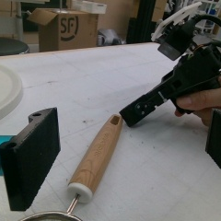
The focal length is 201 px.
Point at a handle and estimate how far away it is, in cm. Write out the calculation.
Pixel: (99, 156)
Opposite edges: (86, 152), (108, 162)
Span in pixels = √((108 − 86)² + (162 − 152)²) = 24 px
Physical span ≈ 2.2 cm
Distance from the camera = focal length × physical span / span in pixels = 201 × 2.2 / 24 = 18.4 cm
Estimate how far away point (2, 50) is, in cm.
102.5
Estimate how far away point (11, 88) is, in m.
0.274
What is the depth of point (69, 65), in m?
0.401
